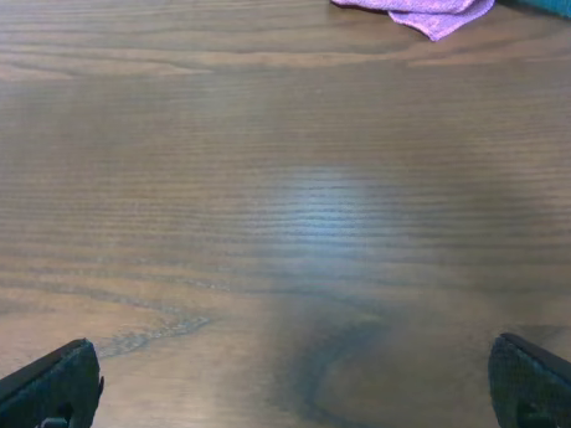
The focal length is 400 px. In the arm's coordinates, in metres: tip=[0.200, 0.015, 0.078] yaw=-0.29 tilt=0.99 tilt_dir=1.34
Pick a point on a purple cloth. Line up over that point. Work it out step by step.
Purple cloth: at (436, 17)
Spot straight below the gripper: (304, 416)
Error right in the image ≈ 0.101 m
Error up in the image ≈ 0.258 m
Image right, in the arm's axes = (cos(yaw), sin(yaw)) = (cos(-0.29), sin(-0.29)) = (0.958, -0.286)
Image up, in the arm's axes = (-sin(yaw), cos(yaw)) = (0.286, 0.958)
Move = error right × image right + error up × image up = 0.101 × (0.958, -0.286) + 0.258 × (0.286, 0.958) = (0.171, 0.218) m
Target = tip + move = (0.200, 0.015) + (0.171, 0.218) = (0.371, 0.233) m
Length of the move = √(0.171² + 0.218²) = 0.277 m
Lined up before moving (within 0.02 m)? 0.277 ≥ 0.02, so no
